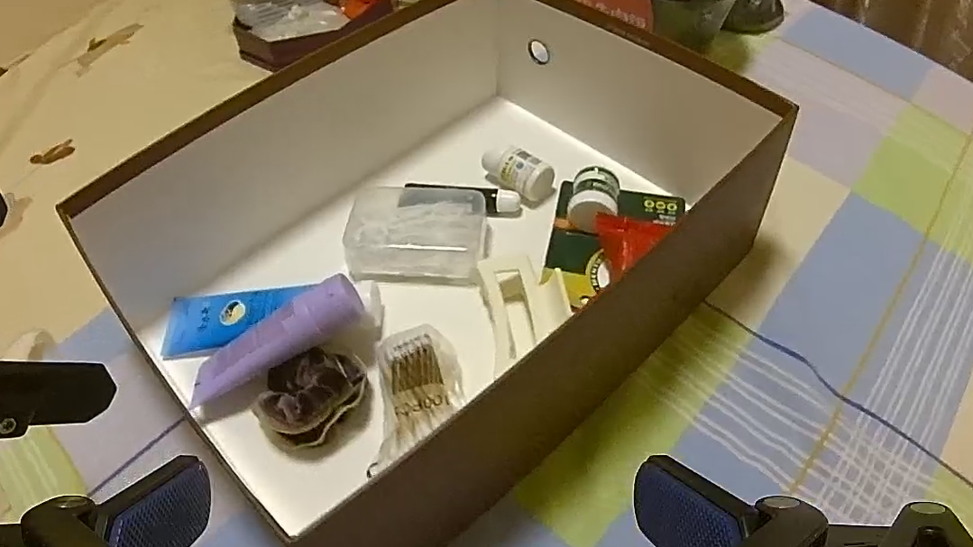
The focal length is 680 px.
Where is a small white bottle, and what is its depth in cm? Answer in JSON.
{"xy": [510, 165], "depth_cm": 44.2}
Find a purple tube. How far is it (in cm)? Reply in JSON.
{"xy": [320, 312], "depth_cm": 35.2}
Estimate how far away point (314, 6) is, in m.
1.11
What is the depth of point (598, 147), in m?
0.47
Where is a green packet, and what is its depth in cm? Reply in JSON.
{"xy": [581, 263], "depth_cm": 41.3}
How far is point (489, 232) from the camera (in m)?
0.44
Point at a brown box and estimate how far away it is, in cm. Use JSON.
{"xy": [240, 198], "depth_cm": 41.8}
